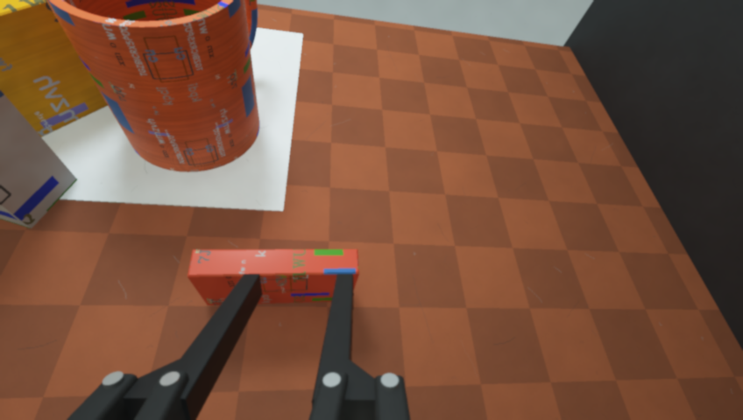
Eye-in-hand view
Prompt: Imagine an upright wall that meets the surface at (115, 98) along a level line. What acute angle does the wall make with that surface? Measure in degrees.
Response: 0 degrees

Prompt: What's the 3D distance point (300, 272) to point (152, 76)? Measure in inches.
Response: 5.0 inches

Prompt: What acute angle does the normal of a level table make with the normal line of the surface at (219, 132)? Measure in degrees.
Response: 90 degrees

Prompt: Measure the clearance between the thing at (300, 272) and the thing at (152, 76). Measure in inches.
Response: 3.3 inches

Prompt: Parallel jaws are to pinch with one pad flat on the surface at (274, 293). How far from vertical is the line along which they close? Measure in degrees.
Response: 90 degrees

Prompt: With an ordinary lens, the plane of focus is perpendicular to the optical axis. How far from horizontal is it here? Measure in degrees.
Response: 34 degrees

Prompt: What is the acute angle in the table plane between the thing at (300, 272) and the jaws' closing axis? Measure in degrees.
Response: 5 degrees

